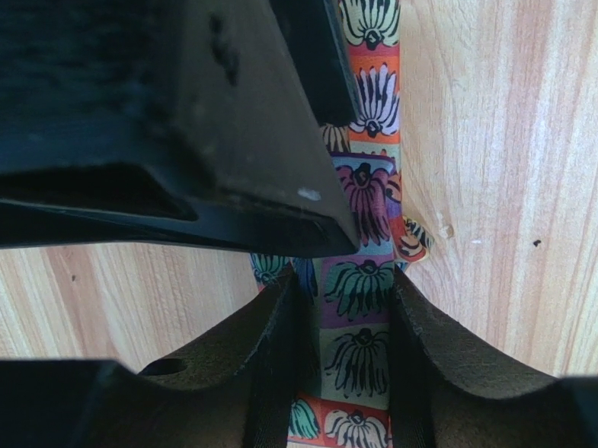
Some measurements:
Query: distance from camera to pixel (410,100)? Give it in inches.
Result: 5 in
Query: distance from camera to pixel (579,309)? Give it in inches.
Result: 6 in
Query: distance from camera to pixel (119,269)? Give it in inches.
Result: 7 in
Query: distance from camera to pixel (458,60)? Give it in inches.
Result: 5 in
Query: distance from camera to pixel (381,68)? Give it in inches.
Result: 5 in
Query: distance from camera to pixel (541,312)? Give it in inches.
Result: 6 in
